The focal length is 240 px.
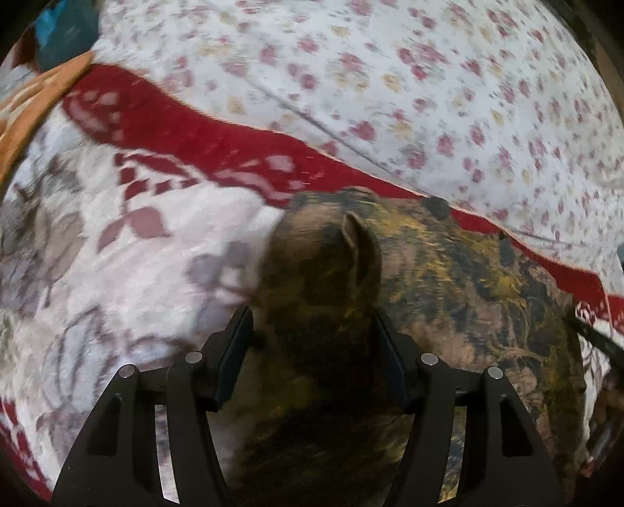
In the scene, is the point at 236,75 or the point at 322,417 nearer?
the point at 322,417

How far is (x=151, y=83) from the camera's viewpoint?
0.214m

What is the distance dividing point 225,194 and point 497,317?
23.6cm

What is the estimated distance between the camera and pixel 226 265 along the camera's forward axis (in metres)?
0.147

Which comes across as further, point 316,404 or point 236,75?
point 236,75

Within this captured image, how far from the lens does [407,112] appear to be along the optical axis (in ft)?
0.809

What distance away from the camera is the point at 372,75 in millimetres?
232

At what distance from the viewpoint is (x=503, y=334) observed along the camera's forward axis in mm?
130

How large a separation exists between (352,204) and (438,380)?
0.422ft

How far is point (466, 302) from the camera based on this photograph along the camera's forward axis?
0.140m

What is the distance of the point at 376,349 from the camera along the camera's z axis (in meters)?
0.098

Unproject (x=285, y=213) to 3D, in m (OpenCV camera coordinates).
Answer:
(-0.016, -0.029, 0.162)

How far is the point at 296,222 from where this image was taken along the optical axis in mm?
155

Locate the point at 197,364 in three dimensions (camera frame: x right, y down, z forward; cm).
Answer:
(-3.8, 3.7, 7.0)

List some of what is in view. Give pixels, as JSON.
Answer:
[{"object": "orange cloth", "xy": [34, 105]}]

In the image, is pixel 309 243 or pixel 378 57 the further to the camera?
pixel 378 57

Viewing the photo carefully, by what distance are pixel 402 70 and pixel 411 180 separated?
0.508ft

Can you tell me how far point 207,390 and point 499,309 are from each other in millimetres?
198
